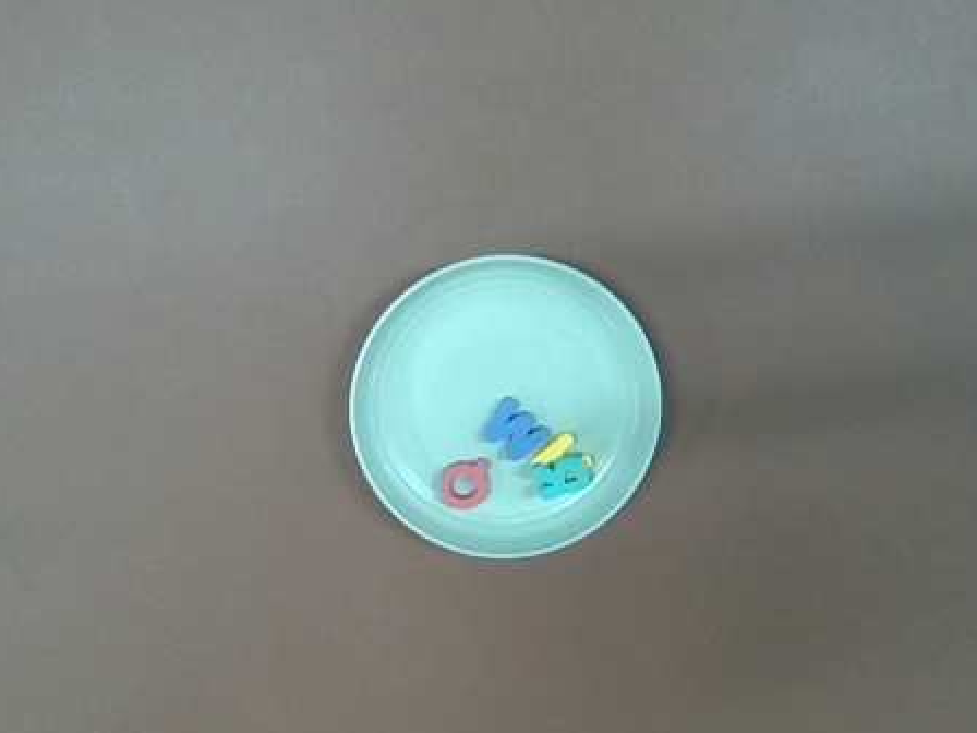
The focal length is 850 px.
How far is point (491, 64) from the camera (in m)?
0.499
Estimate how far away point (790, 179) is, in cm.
52.0
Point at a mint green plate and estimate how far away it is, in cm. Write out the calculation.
Position in the image: (502, 326)
Edge pixels: (350, 406), (659, 406)
Span in pixels = 659 - 350 = 309 px
Real span ≈ 19.8 cm
Depth = focal length * real span / span in pixels = 850 * 19.8 / 309 = 54.5 cm
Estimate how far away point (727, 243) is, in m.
0.532
